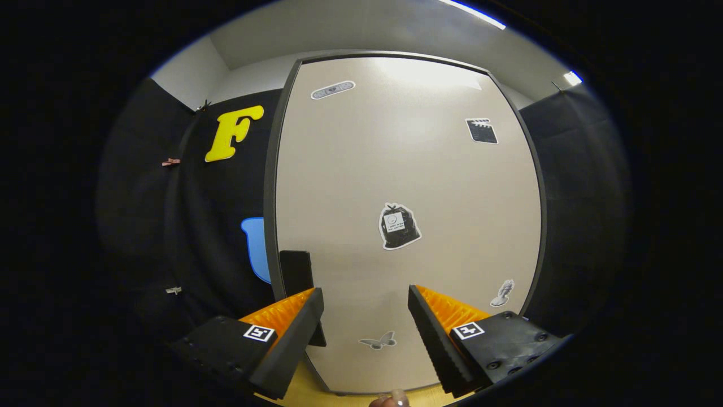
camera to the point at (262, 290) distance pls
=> 52.1 centimeters.
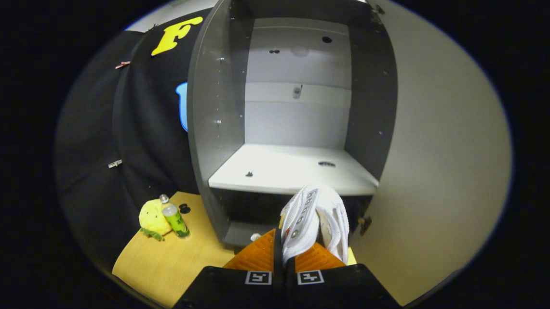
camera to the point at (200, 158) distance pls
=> 24.3 centimeters.
